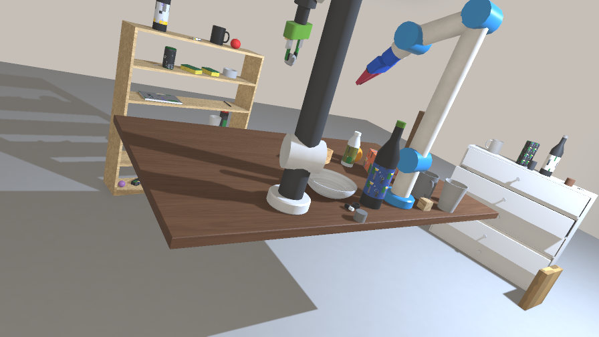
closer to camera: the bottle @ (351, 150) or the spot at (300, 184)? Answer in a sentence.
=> Between the bottle @ (351, 150) and the spot at (300, 184), the lens is nearest to the spot at (300, 184).
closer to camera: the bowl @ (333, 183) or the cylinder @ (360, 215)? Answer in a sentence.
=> Between the bowl @ (333, 183) and the cylinder @ (360, 215), the lens is nearest to the cylinder.
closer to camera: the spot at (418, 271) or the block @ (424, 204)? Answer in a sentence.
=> Between the spot at (418, 271) and the block @ (424, 204), the lens is nearest to the block @ (424, 204).
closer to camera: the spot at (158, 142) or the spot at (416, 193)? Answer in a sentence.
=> Between the spot at (158, 142) and the spot at (416, 193), the lens is nearest to the spot at (158, 142).
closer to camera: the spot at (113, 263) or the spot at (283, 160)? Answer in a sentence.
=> Between the spot at (113, 263) and the spot at (283, 160), the lens is nearest to the spot at (283, 160).
